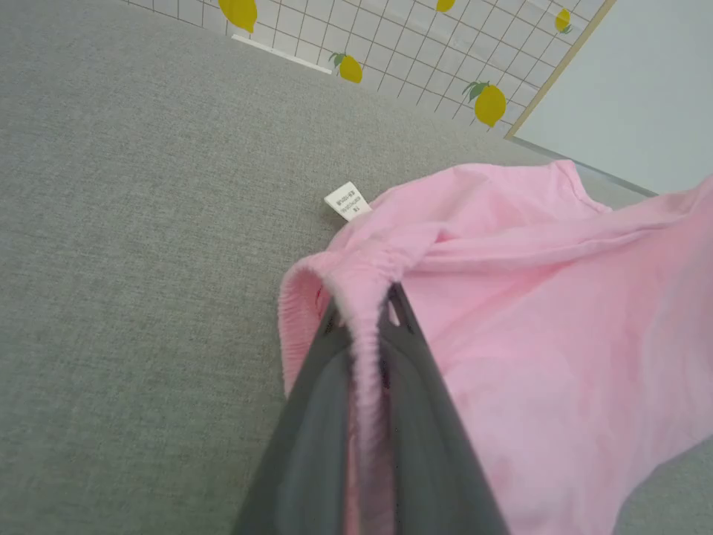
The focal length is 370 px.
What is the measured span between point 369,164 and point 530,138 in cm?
102.8

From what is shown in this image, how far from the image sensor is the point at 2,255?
0.137 metres

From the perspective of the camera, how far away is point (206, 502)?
0.388 ft

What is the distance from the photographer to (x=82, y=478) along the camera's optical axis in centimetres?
11.0

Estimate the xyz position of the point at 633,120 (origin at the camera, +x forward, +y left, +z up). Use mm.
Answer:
(1021, -807, 431)

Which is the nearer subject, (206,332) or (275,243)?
(206,332)

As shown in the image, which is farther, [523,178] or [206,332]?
[523,178]

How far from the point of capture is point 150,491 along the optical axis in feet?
0.376

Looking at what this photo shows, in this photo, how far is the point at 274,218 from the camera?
191mm

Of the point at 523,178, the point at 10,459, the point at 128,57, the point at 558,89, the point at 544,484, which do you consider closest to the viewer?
the point at 10,459

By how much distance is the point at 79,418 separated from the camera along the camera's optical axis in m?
0.118

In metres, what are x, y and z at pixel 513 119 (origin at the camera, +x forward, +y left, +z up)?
(0.860, -0.379, 0.360)

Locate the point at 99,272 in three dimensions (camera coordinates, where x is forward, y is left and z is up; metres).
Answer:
(0.146, 0.105, -0.002)

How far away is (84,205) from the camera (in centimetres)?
16.0

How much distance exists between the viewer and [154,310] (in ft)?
0.474

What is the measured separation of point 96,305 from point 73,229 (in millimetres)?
40

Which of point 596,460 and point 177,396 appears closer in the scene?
point 177,396

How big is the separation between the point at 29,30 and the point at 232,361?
27.7cm

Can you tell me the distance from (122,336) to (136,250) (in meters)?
0.041

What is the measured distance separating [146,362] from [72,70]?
0.200 m

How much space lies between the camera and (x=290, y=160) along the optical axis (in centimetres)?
22.2

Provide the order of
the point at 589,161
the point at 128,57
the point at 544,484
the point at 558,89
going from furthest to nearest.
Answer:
the point at 589,161
the point at 558,89
the point at 128,57
the point at 544,484

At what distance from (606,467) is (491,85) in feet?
2.723
